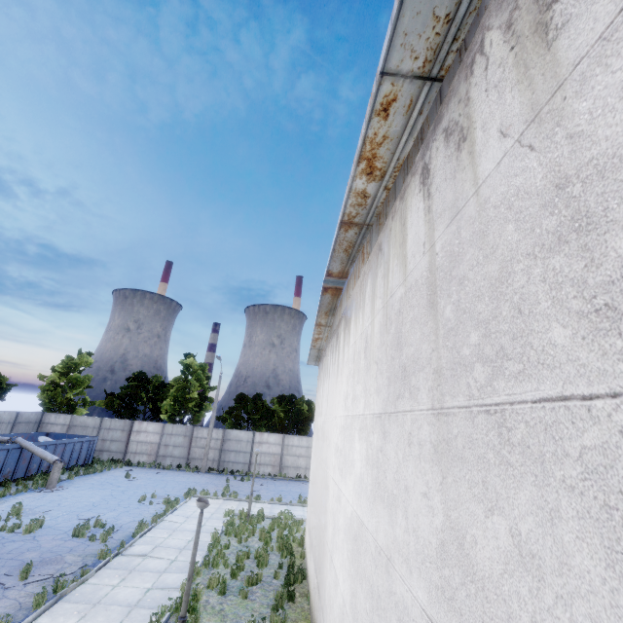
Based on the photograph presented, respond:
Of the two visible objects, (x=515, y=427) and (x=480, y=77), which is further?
(x=480, y=77)

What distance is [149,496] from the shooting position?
61.9 feet

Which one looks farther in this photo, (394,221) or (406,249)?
(394,221)

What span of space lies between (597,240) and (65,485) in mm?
27320

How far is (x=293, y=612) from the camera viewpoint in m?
8.85

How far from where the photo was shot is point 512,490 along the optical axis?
1.48 meters

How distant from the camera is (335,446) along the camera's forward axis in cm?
732

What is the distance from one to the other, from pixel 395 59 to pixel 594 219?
2.46m

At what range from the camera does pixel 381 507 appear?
135 inches

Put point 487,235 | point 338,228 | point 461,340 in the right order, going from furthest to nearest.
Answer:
point 338,228 → point 461,340 → point 487,235

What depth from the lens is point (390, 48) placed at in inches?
105

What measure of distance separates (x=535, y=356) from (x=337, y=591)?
608 centimetres

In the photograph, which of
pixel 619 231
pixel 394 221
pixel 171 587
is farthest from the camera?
pixel 171 587

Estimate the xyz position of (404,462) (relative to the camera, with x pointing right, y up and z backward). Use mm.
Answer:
(860, -1400, -2881)

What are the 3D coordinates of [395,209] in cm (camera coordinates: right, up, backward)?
(111, 134, -411)

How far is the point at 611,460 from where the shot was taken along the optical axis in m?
1.04

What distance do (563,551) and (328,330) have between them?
10722 mm

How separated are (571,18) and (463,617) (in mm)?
3087

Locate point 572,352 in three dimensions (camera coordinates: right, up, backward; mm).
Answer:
(1031, -163, -1229)

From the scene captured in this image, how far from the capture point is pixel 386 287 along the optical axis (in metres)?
4.14

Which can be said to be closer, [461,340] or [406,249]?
[461,340]

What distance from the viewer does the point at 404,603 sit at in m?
2.56

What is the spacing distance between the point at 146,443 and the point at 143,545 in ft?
64.8
